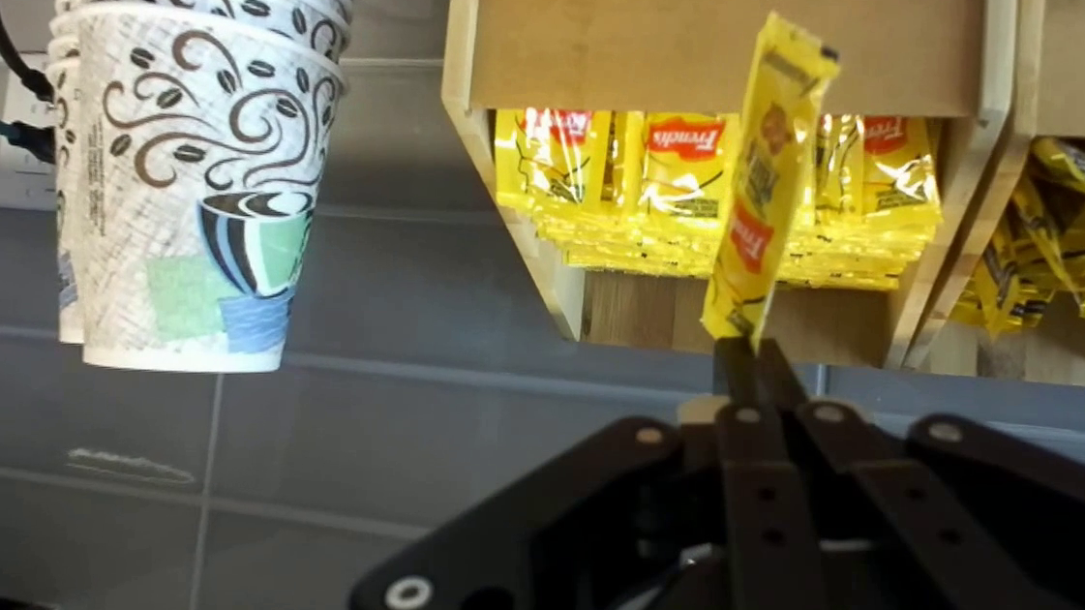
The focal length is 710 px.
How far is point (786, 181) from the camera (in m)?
0.134
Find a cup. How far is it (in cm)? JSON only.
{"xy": [208, 95], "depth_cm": 22.9}
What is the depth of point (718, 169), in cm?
23.4
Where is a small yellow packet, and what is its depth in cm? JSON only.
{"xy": [1069, 167], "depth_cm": 20.4}
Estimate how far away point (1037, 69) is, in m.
0.207
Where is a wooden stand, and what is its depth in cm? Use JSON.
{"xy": [591, 27], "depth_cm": 22.0}
